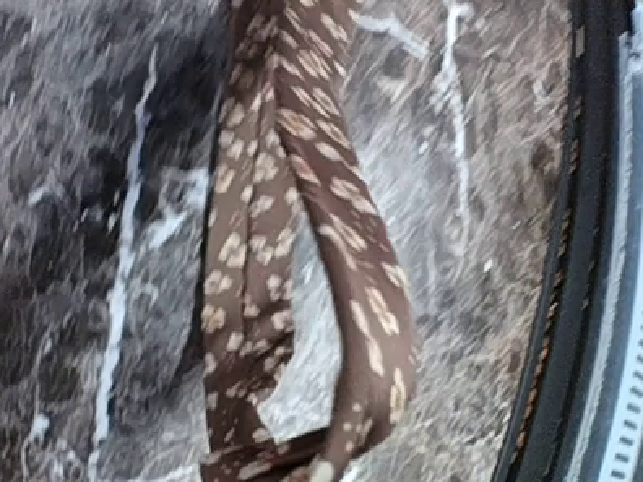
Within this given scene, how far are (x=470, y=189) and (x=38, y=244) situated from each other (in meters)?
0.22

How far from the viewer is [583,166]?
34.2 centimetres

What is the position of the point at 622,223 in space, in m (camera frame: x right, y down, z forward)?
(0.207, -0.012, 0.345)

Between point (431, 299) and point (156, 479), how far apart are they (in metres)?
0.15

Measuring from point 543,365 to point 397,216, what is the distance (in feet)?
0.41

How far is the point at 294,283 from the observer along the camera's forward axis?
0.802 feet

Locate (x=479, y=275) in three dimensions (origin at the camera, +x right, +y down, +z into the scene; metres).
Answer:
(0.084, 0.018, 0.288)

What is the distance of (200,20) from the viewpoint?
0.831 feet

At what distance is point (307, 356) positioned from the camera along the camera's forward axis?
241 mm

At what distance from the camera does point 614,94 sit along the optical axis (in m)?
0.38

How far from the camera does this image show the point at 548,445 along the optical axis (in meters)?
0.29

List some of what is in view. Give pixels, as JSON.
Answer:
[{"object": "tie", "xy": [297, 174]}]

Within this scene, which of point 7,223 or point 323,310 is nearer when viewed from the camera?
point 7,223

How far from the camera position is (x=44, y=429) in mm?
191

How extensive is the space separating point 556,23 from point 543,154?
118 millimetres

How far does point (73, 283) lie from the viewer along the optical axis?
20.7 cm

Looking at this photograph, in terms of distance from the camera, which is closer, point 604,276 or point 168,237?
point 168,237

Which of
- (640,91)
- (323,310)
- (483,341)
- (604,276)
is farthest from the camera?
(640,91)
